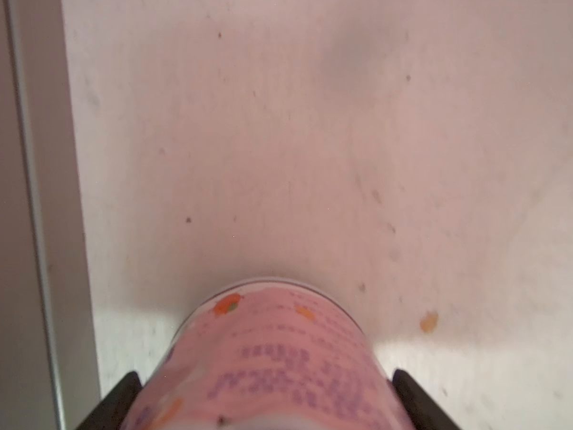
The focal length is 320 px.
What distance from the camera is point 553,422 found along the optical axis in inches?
5.01

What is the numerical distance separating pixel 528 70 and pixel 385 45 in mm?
45

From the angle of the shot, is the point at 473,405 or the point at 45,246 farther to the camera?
the point at 473,405

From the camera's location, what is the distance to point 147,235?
11.4cm

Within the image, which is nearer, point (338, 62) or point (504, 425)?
point (338, 62)

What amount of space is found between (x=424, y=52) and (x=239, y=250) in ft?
0.288

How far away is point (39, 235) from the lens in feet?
0.317

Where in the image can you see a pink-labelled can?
[267,356]

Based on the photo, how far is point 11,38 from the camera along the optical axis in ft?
0.290

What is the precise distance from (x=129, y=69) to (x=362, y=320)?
0.119 meters

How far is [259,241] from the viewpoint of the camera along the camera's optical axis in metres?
0.116

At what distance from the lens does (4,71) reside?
0.282ft

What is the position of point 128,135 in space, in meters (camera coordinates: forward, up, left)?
(0.110, 0.027, 0.057)

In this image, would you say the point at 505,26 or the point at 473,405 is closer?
the point at 505,26

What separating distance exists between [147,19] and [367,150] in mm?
86

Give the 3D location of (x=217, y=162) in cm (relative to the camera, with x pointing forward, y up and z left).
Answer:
(11.2, 1.7, 2.5)

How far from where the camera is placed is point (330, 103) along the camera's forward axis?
109 millimetres

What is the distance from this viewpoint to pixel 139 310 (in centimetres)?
11.6
